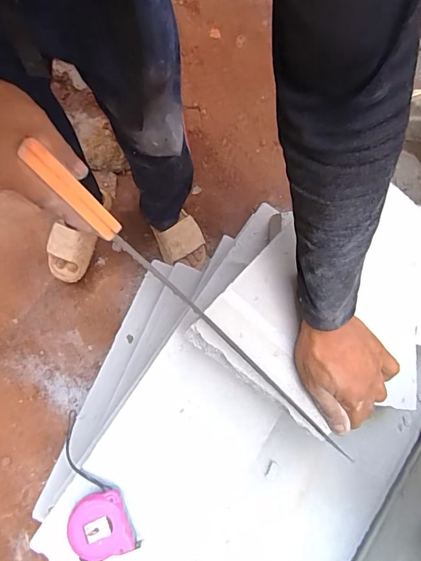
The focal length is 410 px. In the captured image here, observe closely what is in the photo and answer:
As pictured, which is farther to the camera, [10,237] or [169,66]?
[10,237]

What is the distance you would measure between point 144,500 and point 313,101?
21.60 inches

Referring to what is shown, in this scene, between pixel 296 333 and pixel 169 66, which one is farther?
pixel 169 66

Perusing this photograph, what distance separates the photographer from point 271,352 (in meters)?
0.468

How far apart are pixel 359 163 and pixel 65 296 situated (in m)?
1.027

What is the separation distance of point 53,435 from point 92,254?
1.657ft

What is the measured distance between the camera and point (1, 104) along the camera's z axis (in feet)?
1.121

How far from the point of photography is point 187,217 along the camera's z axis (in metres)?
1.158

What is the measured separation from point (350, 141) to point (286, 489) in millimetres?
522

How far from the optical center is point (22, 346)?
1.153m

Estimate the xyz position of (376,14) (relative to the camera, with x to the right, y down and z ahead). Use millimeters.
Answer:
(96, -154, 235)

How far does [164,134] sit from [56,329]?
27.41 inches

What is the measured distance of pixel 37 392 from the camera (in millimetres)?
1124

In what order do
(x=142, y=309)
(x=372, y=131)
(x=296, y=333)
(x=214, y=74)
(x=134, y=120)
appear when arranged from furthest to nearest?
(x=214, y=74)
(x=142, y=309)
(x=134, y=120)
(x=296, y=333)
(x=372, y=131)

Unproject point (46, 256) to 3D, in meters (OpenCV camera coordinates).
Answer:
(-0.482, -0.071, 1.194)

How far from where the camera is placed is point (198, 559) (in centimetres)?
58.2

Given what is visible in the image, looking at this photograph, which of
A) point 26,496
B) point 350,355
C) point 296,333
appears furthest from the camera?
point 26,496

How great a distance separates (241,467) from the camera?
0.602 meters

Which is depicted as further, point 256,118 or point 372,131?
point 256,118

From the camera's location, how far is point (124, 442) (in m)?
0.574

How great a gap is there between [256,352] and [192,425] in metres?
0.200

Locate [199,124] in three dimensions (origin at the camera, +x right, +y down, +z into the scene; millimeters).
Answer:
(-31, -458, 1191)

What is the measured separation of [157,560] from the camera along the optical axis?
56.5 cm
